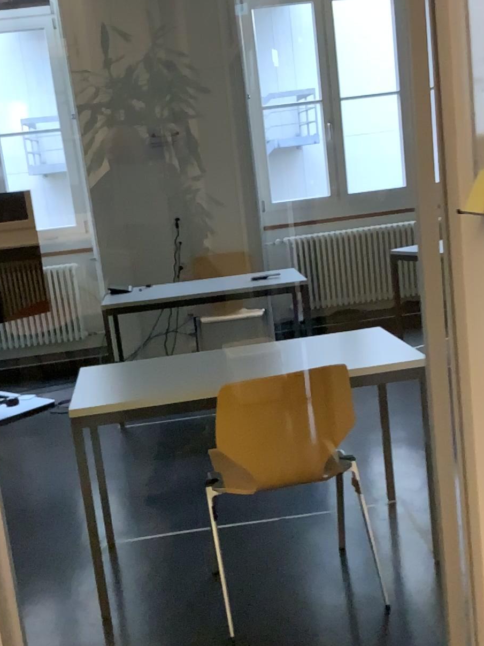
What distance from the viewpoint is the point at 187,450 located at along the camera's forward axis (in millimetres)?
4523

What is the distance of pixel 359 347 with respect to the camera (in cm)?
291

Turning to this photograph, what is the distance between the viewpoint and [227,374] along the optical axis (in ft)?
9.56

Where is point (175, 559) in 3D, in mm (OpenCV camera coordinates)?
(-249, 885, 3195)

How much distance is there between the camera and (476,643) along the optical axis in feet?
6.58

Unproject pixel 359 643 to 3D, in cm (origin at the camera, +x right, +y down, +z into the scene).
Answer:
(35, 95, 252)

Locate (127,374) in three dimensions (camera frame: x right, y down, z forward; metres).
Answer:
(-0.40, 0.18, 2.98)

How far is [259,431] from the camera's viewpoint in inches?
101

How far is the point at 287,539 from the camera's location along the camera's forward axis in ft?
10.7

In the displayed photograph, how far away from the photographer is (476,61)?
1.56m

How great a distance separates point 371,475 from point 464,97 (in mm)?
2181

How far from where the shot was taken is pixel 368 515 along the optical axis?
11.0 feet

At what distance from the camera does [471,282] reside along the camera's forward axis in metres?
1.77

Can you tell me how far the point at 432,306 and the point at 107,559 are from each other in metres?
1.86
